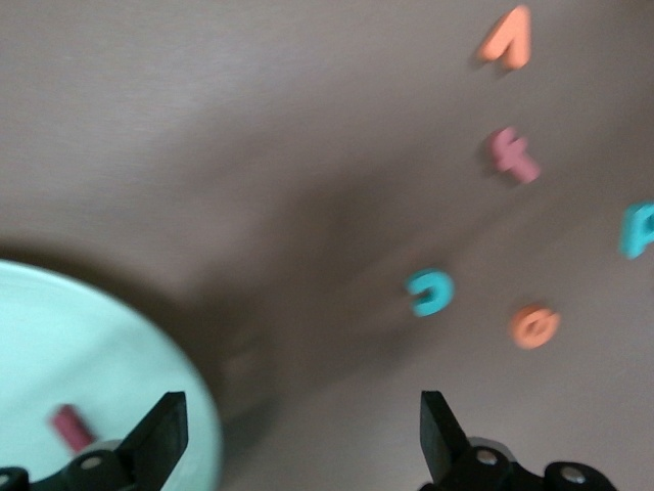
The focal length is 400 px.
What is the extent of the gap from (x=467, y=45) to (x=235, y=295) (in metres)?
0.165

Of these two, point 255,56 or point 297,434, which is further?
point 297,434

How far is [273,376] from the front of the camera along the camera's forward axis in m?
0.215

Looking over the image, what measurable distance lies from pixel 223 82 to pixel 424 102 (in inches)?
3.72

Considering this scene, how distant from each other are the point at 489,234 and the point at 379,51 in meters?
0.113

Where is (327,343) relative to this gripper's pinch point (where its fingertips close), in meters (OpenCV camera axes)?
(0.009, -0.011, 0.052)

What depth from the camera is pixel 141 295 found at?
18.6 centimetres

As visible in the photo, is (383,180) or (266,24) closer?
(266,24)

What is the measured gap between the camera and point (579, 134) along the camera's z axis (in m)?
0.215

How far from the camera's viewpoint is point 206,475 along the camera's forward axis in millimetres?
196

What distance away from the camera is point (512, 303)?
0.237 m

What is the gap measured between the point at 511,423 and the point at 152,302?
239mm

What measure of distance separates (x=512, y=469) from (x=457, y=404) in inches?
6.23

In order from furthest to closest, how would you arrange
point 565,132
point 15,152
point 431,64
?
point 565,132 → point 431,64 → point 15,152

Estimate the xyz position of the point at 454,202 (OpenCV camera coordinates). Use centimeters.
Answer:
(6.6, -2.5, 21.0)

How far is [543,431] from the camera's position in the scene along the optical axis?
27.3 cm

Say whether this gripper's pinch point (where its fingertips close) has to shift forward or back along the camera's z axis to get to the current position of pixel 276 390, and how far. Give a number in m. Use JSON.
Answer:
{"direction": "forward", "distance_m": 0.053}

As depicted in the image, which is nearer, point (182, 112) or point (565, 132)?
point (182, 112)

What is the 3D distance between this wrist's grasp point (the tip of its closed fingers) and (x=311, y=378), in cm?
5.7

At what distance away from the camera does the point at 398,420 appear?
24.3 cm

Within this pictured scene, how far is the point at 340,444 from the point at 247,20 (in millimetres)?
229

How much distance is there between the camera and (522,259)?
230 mm

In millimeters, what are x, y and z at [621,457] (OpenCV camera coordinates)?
(222, 158, 300)

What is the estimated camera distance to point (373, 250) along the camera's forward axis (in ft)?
0.681

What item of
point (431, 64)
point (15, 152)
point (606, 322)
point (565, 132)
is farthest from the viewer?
point (606, 322)

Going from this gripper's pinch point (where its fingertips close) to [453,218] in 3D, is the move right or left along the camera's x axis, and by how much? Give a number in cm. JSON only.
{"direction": "right", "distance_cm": 7.6}

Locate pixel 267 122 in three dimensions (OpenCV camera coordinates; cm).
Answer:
(-2.8, -5.8, 17.9)
